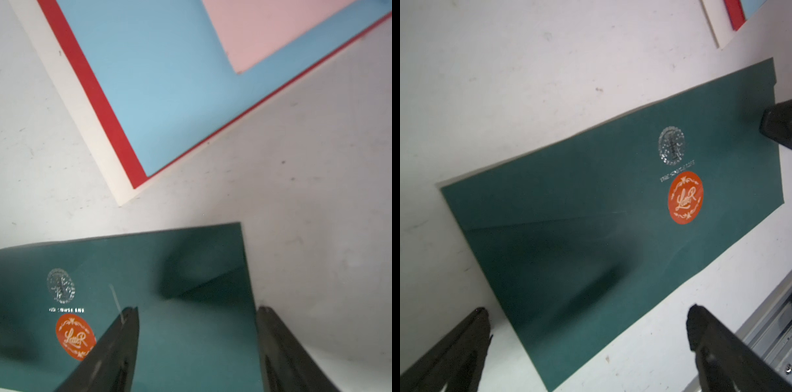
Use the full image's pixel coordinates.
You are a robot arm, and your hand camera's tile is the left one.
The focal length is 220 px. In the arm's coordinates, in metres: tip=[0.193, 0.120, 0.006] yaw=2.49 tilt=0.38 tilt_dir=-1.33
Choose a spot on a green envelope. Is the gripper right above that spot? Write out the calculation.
Green envelope: at (183, 271)
Going straight down, the gripper lands at: (196, 313)
Error right in the image ≈ -0.005 m
Error up in the image ≈ 0.019 m
Image right, in the arm's axes = (cos(yaw), sin(yaw)) = (cos(2.49), sin(2.49)) = (-0.795, 0.606)
Image up, in the arm's axes = (-sin(yaw), cos(yaw)) = (-0.606, -0.795)
Move = error right × image right + error up × image up = -0.005 × (-0.795, 0.606) + 0.019 × (-0.606, -0.795) = (-0.008, -0.018) m
New position = tip + move = (0.193, 0.120) + (-0.008, -0.018) = (0.185, 0.102) m
Length of the move = √((-0.008)² + (-0.018)²) = 0.01970 m
Lined up (within 0.02 m)? 0.01970 < 0.02, so yes
